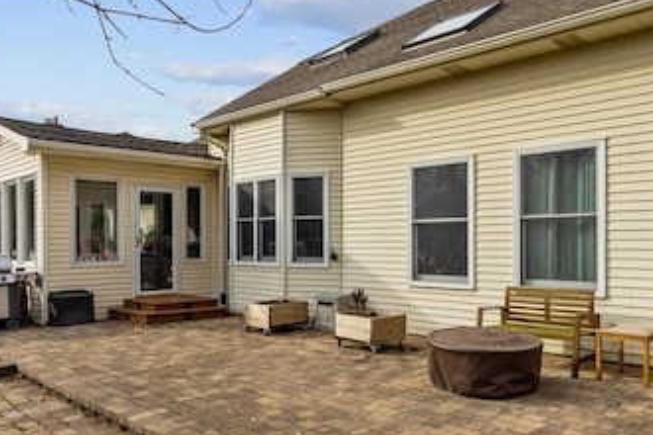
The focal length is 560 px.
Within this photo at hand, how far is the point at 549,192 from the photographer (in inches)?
254

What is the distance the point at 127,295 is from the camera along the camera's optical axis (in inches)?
429

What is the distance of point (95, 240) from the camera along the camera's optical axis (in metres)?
10.8

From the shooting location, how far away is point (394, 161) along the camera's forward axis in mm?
8242

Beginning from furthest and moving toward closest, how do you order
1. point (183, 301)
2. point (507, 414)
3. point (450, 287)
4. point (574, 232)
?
point (183, 301) > point (450, 287) > point (574, 232) > point (507, 414)

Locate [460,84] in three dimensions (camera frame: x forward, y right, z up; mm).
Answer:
(7392, 1807, 1772)

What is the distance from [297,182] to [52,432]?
18.4 ft

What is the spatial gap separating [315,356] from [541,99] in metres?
4.07

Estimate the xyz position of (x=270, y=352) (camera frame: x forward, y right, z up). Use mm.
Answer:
(6987, -661, -1678)

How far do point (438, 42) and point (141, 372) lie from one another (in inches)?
216

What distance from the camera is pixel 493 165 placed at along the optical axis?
698 cm

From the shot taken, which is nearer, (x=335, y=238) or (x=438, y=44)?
(x=438, y=44)

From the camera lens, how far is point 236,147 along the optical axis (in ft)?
34.6

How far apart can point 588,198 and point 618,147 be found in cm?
64

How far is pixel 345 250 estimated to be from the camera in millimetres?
8957

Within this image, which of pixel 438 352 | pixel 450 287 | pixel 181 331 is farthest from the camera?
pixel 181 331

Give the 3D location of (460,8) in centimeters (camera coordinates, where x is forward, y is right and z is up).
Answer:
(915, 223, 342)

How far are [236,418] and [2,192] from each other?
10.0 metres

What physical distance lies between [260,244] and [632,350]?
6.35 m

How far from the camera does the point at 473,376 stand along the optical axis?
4736mm

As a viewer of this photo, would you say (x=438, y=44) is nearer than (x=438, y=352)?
No

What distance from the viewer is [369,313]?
790 cm

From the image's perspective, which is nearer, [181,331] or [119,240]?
[181,331]
